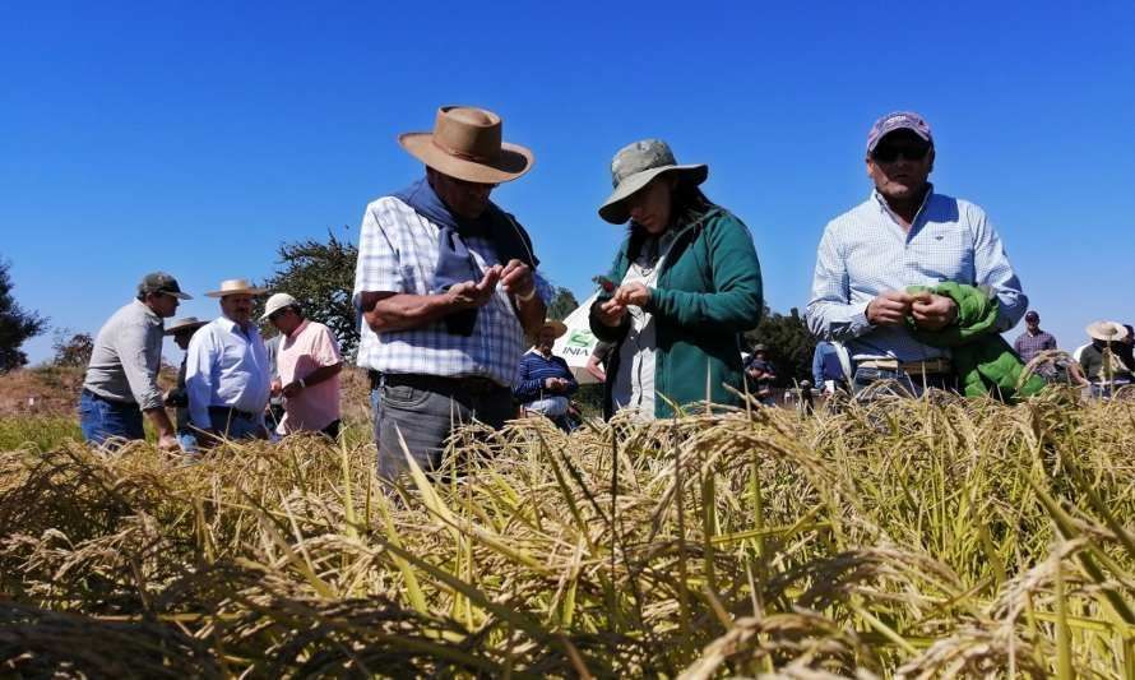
What is the Euclidean distance between the woman wearing bucket hat at (672, 287) and the green cloth bundle at (977, 345), in m? Roughly is fine.
Answer:
0.9 m.
Estimate how far the straw hat at (468, 147) lies from the man wearing baseball cap at (907, 264) in the physical scene. [m] Roughly is fine.
Answer:
1.4 m.
What distance separates the spot at pixel (523, 306) from the man wearing wide-brim straw hat at (446, 290), in m? Roughly is fine.
Answer:
0.3 m.
Please tell me the depth of the woman wearing bucket hat at (672, 287) as seen from the camera. [m] Roughly is fine.
Answer:
3.9 m.
Q: distance between the spot at pixel (976, 245) and the spot at pixel (659, 212), in m? Roughly is fine.
Answer:
1.0 m.
